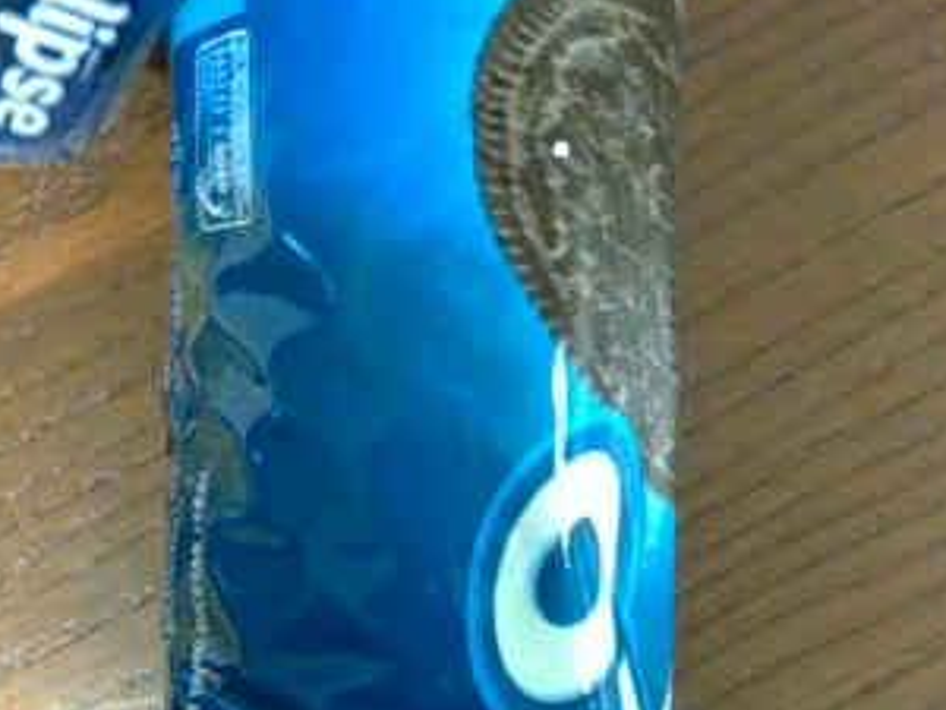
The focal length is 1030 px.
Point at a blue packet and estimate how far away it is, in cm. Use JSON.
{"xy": [417, 386], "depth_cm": 7.3}
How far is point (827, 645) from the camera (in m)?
0.110
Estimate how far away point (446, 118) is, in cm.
7.3
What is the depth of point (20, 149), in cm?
8.5
